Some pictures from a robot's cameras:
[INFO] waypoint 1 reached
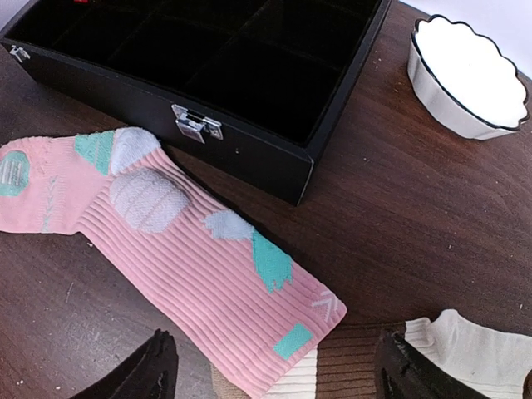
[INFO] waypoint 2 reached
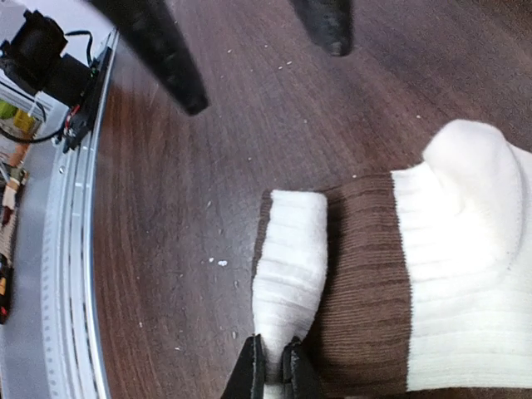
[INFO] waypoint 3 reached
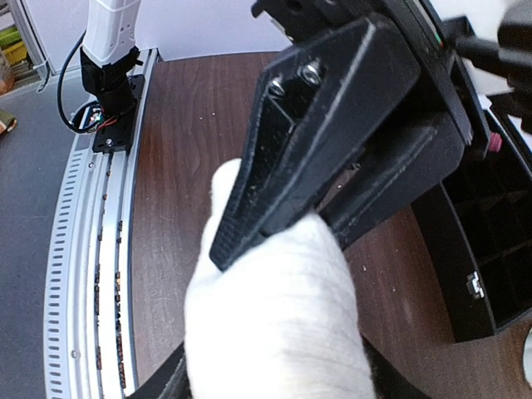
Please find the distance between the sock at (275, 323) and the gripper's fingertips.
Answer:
About 4.5 centimetres.
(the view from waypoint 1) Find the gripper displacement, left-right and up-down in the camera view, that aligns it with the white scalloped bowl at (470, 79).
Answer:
Adjust 21.2 centimetres right and 11.0 centimetres up.
